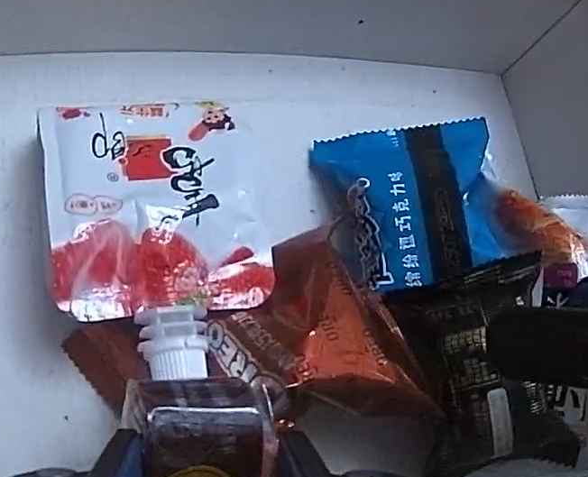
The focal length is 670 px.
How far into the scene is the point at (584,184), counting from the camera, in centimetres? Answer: 28 centimetres
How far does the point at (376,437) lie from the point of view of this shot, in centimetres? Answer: 23 centimetres
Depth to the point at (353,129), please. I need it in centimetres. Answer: 28 centimetres
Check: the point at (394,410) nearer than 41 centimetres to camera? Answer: yes
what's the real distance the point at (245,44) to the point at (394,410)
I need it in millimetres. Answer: 157 millimetres
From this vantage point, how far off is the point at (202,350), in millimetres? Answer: 176 millimetres
